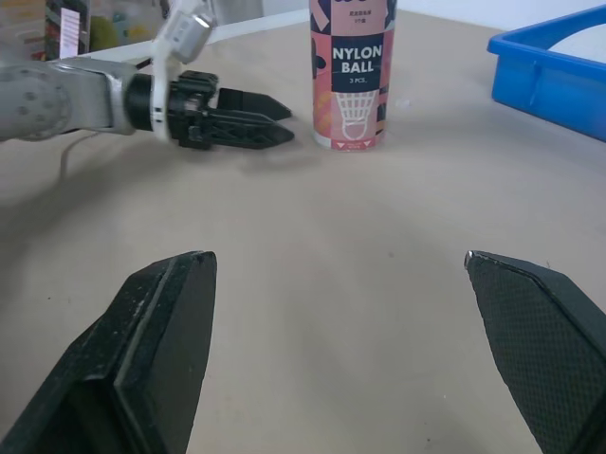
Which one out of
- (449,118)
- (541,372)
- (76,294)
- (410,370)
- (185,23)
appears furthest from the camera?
(449,118)

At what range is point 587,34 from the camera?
1.145 ft

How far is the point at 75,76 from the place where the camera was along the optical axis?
11.45 inches

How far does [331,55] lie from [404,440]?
0.840ft

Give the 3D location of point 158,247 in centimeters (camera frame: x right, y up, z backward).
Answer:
(-9.5, -1.4, -24.4)

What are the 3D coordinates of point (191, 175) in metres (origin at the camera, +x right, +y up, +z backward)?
(-0.094, 0.043, -0.311)

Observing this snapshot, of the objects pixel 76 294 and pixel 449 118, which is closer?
pixel 76 294

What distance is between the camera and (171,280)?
73 millimetres

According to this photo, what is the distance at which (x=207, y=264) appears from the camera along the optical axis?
3.50 inches

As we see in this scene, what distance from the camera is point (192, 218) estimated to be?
10.48 inches

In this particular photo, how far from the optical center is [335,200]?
10.61 inches

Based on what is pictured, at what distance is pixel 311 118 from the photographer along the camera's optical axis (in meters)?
0.374

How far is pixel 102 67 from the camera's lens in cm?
30.4

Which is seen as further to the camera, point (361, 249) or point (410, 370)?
point (361, 249)

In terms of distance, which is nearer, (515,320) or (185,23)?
(515,320)

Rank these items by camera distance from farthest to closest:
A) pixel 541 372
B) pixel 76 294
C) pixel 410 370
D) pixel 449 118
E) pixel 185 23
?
pixel 449 118
pixel 185 23
pixel 76 294
pixel 410 370
pixel 541 372

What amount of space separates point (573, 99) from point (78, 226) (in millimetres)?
412

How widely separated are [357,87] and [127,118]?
195 mm

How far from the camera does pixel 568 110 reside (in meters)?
0.320

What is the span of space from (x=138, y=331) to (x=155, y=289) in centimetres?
1.1

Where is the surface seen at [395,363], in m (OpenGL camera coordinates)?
(0.042, -0.062, -0.168)

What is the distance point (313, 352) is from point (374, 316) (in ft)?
0.122

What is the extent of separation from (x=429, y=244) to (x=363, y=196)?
63 millimetres
